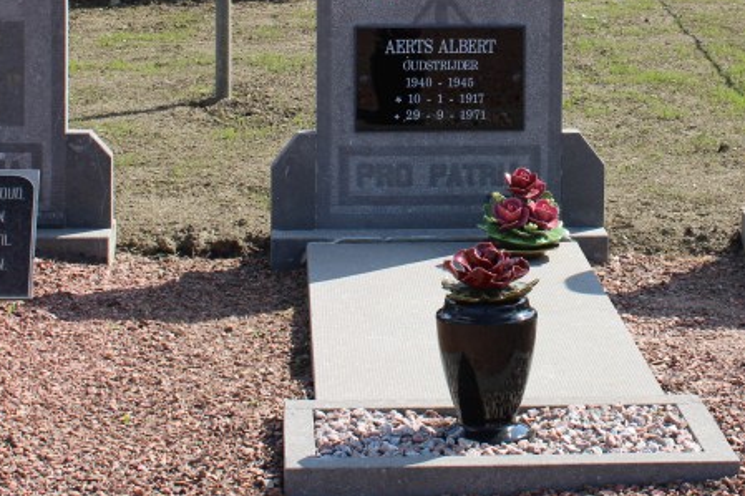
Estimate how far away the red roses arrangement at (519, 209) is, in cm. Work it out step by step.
Edge pixels: (483, 229), (566, 230)
True span ≈ 27.1 cm
Span in the image = √((566 − 483)² + (230 − 229)²) = 83 px
Focal length ≈ 1810 px
Distance from the camera = focal length × true span ÷ span in the image = 1810 × 27.1 ÷ 83 = 591.0 cm
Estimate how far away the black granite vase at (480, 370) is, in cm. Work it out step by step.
Edge pixels: (487, 302), (487, 442)
True span ≈ 38.5 cm
Span in the image = 442 − 302 = 140 px
Distance from the camera = focal length × true span ÷ span in the image = 1810 × 38.5 ÷ 140 = 497.8 cm
